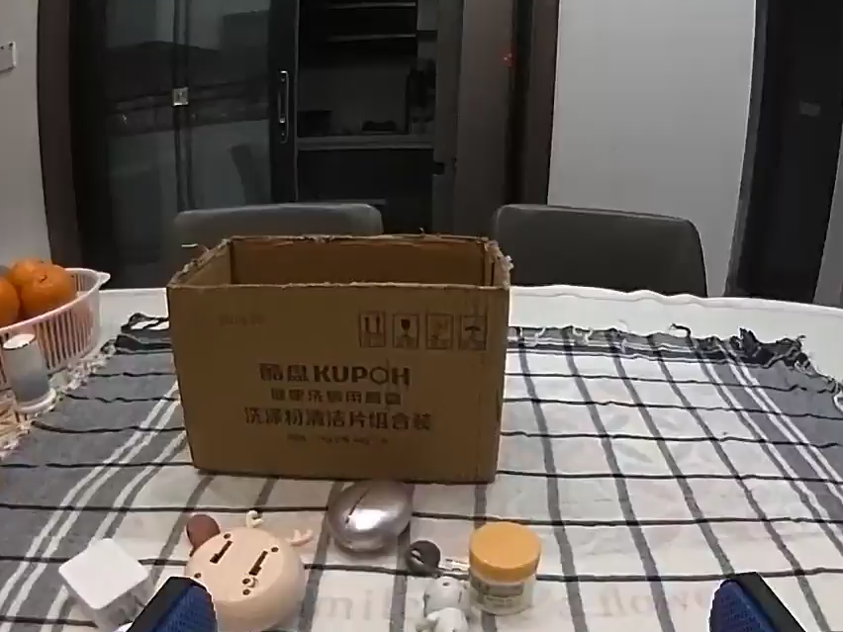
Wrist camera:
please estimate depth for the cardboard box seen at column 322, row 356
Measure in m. Somewhere near 0.39 meters.
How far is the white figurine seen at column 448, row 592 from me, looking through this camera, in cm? Close to 32 centimeters.
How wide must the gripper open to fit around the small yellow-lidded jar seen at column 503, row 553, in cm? roughly 4 centimeters
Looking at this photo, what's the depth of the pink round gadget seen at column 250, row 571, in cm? Depth: 31 centimeters.
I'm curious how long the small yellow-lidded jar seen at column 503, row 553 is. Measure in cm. It comes to about 5 centimeters.
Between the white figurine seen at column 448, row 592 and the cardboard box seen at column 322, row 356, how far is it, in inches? 7 inches or so.
